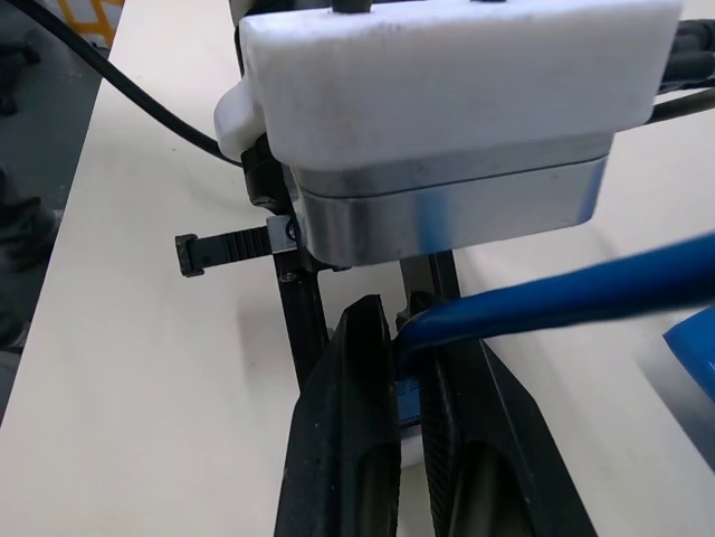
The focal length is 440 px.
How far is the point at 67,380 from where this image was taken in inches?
6.46

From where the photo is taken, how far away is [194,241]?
0.12 m

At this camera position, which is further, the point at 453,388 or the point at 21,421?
the point at 21,421

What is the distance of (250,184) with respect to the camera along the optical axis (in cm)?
12.6

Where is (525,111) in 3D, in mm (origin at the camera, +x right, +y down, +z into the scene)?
(24, -22, 59)

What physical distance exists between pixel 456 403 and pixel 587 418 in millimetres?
115

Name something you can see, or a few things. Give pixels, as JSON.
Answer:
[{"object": "blue cable", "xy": [581, 289]}]

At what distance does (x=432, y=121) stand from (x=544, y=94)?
16mm

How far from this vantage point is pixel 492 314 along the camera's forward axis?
0.06 m

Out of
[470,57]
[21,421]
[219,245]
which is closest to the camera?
[470,57]

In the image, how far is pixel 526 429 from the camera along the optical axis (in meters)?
0.06

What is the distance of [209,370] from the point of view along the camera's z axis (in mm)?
164

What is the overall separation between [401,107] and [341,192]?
0.01 meters

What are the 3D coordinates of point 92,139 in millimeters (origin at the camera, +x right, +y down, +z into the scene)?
(-141, -73, 236)

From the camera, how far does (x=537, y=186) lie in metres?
0.07

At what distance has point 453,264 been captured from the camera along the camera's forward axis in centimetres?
13.7

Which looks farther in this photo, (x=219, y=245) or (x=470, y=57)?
(x=219, y=245)
